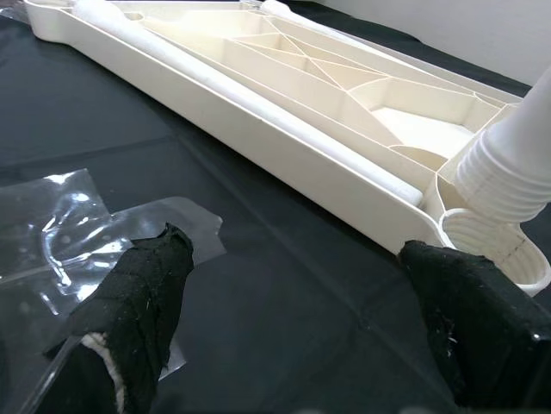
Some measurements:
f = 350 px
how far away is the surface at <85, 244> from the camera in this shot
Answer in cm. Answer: 16.6 cm.
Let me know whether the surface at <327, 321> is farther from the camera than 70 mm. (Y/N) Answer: Y
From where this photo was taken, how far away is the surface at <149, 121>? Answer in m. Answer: Around 0.270 m.
